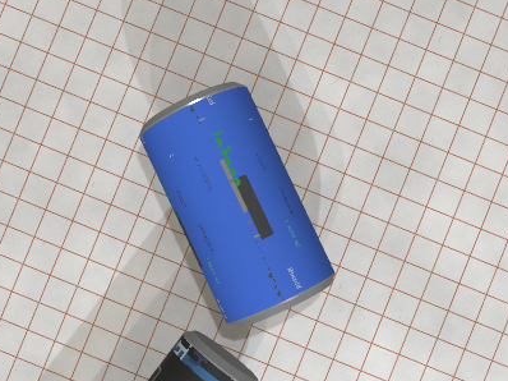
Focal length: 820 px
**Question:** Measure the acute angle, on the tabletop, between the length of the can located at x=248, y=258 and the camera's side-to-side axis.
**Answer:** 65 deg

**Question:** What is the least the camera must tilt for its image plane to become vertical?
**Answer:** 86 deg

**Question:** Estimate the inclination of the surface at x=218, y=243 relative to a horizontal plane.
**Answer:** 33 deg

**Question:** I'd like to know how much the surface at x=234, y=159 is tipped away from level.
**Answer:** 14 deg

